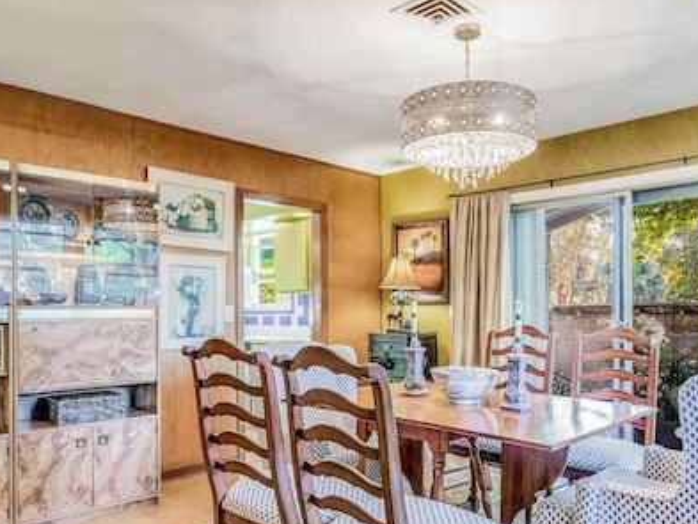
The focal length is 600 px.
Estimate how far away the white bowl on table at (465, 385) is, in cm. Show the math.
Edge pixels: (431, 374), (499, 377)
Physical size ≈ 29.3 cm
Size in pixels = √((499 - 431)² + (377 - 374)²) = 68 px
Depth = focal length · physical size / size in pixels = 600 · 29.3 / 68 = 258.5 cm
